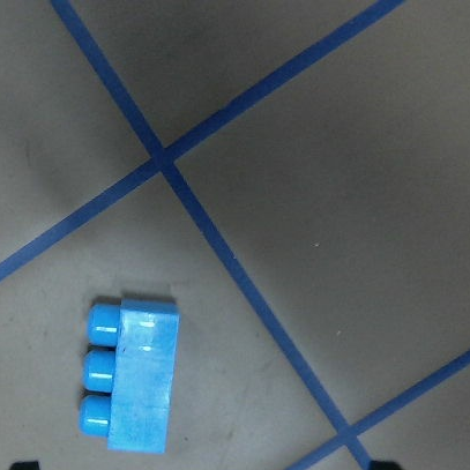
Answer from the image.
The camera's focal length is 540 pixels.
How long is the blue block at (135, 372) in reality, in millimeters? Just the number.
96
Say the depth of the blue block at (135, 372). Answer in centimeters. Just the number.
33.5
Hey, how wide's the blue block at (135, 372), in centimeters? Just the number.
5.5
